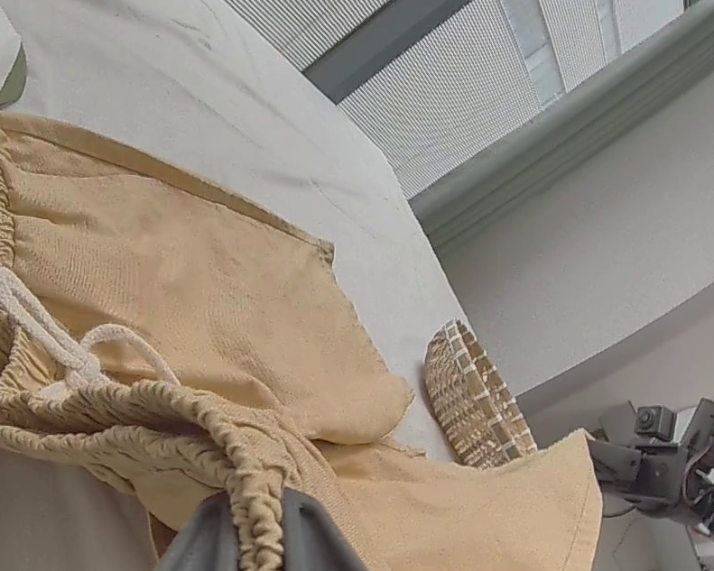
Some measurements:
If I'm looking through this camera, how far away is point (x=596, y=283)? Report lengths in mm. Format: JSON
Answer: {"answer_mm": 1991}
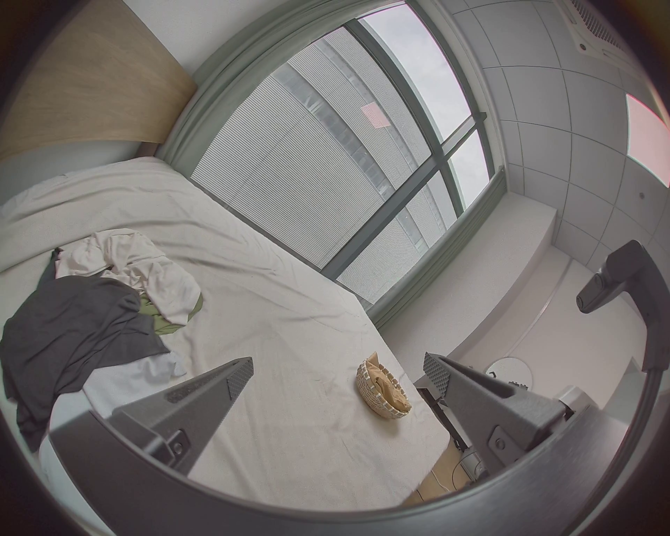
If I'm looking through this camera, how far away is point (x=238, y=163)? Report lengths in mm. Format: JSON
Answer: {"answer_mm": 999}
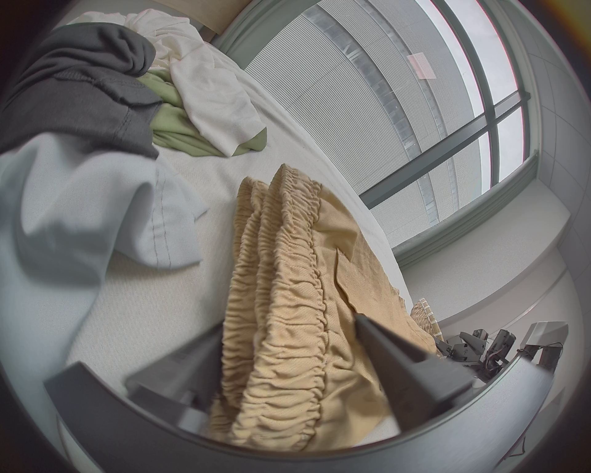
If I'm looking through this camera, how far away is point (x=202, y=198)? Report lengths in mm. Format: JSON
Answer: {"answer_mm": 97}
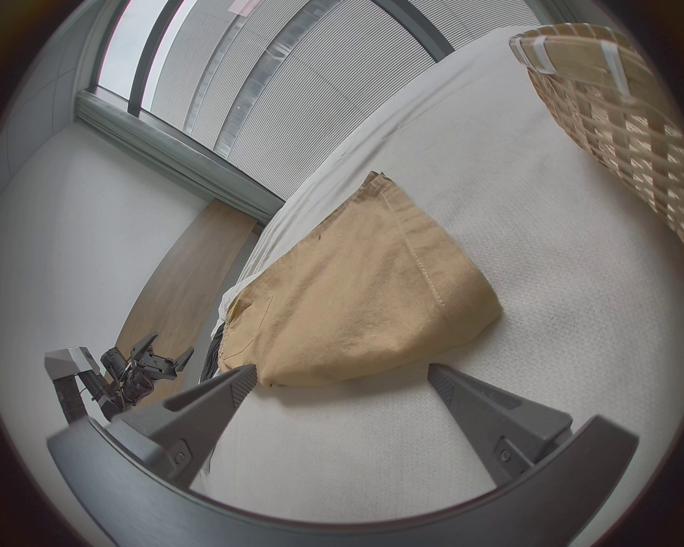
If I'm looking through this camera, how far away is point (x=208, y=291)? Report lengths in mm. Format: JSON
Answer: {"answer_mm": 930}
